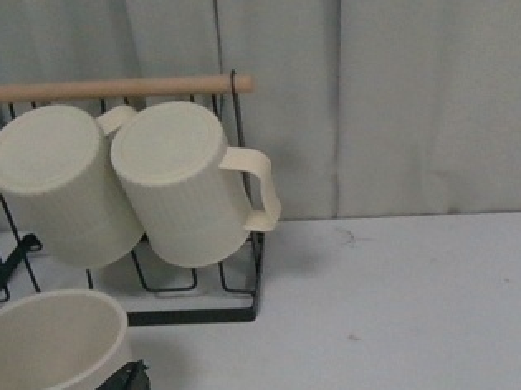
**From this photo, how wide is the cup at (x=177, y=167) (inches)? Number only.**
3.5

